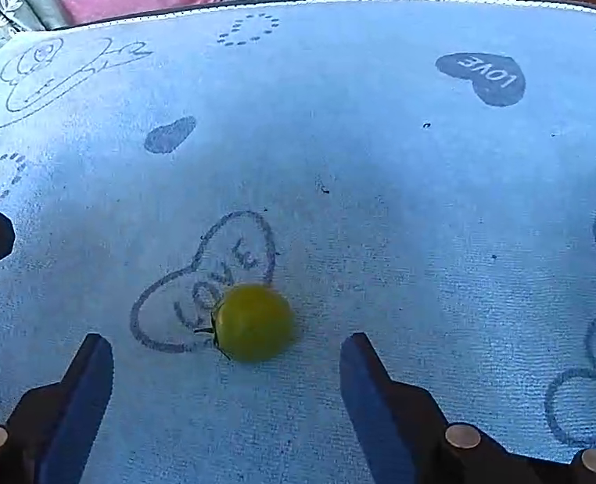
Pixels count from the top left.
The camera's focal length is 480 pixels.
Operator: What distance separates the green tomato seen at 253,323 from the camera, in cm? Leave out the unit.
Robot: 17.0
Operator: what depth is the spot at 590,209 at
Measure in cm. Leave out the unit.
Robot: 21.1
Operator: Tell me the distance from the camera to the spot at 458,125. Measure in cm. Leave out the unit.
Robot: 26.6
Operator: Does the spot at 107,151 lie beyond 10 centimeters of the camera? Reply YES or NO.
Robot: YES
